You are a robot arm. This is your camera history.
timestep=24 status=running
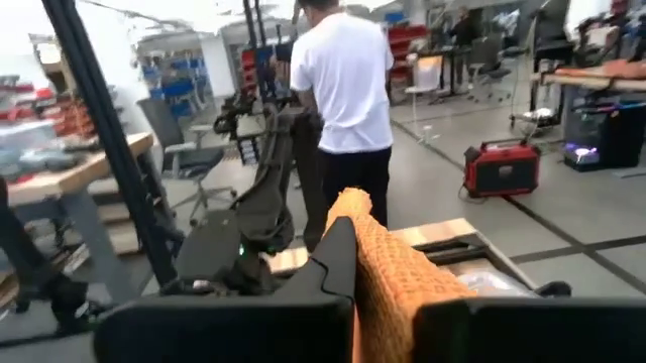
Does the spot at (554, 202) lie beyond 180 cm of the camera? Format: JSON {"answer": true}
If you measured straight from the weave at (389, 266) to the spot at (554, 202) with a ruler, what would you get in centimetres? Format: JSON {"answer_cm": 293}
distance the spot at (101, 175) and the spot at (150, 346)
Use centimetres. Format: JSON {"answer_cm": 155}
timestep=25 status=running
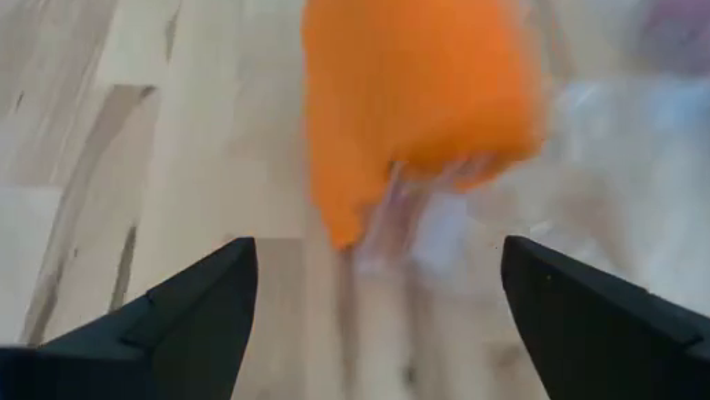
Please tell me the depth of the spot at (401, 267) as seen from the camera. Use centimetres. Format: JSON {"answer_cm": 24}
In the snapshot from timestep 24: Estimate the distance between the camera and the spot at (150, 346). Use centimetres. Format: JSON {"answer_cm": 3}
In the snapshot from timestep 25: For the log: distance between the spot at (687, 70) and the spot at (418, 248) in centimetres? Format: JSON {"answer_cm": 23}
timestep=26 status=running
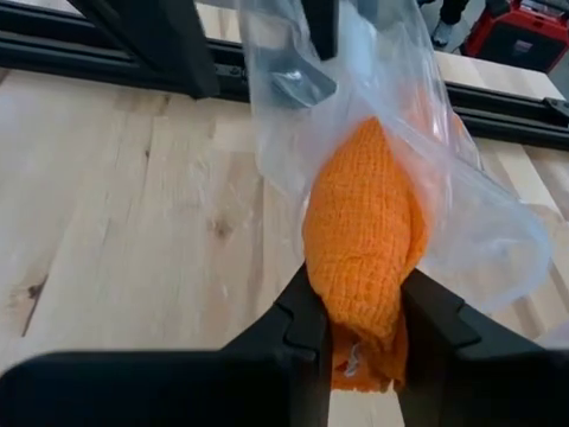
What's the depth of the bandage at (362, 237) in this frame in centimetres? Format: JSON {"answer_cm": 8}
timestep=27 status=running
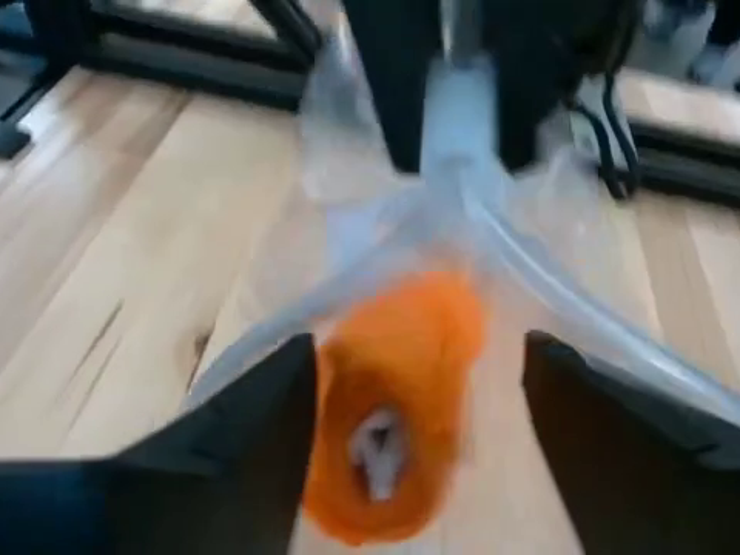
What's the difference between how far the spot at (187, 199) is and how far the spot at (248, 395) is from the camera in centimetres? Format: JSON {"answer_cm": 25}
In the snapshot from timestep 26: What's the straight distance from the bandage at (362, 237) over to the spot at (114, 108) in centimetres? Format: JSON {"answer_cm": 32}
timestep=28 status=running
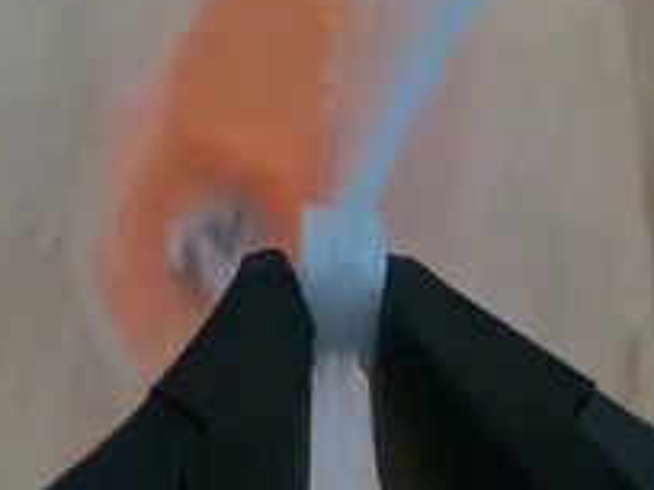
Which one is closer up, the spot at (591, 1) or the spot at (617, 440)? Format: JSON {"answer": "spot at (617, 440)"}
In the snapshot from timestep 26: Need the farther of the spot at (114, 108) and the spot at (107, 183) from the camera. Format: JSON {"answer": "spot at (114, 108)"}
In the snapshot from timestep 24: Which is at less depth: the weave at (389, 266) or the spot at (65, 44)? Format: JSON {"answer": "weave at (389, 266)"}
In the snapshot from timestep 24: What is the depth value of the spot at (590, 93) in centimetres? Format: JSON {"answer_cm": 295}
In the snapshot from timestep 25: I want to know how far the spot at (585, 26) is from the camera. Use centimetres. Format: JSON {"answer_cm": 33}
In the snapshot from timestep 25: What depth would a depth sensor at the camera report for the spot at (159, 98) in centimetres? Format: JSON {"answer_cm": 27}
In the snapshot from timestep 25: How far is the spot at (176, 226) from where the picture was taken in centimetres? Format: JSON {"answer_cm": 23}
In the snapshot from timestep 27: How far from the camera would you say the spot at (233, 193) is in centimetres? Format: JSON {"answer_cm": 33}
